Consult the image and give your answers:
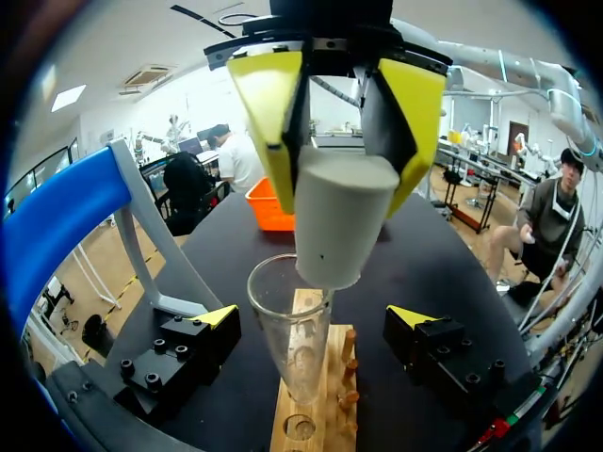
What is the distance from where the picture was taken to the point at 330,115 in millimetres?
4307

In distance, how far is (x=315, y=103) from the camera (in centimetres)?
414.5

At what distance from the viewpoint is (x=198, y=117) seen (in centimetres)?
446.3

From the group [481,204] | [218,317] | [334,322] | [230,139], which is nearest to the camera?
[218,317]

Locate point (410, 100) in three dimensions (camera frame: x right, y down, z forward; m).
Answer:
(0.040, -0.055, 0.060)

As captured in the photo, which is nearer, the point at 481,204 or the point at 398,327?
the point at 398,327

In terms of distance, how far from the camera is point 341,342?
8.50 inches

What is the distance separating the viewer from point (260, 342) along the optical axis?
23.2 cm

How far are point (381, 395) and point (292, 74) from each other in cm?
27.8

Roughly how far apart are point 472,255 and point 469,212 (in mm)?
2587

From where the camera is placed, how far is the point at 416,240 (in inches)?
15.83

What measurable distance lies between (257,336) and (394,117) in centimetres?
27.3

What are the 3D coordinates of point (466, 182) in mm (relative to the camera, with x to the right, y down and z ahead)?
(3265, -1123, 3151)

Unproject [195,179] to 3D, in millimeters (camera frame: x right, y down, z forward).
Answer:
(-678, -331, 1000)

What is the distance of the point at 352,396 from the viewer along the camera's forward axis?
0.115 meters

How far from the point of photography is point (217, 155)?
1.821 meters

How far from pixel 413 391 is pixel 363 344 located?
95 millimetres

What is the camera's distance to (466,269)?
310 millimetres

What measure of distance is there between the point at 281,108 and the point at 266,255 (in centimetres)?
34.1

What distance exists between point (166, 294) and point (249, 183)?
1526 mm

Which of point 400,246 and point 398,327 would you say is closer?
point 398,327

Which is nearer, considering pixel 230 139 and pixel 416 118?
pixel 416 118

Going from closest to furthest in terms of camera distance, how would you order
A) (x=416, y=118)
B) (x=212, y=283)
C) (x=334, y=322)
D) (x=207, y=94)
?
(x=416, y=118) < (x=334, y=322) < (x=212, y=283) < (x=207, y=94)
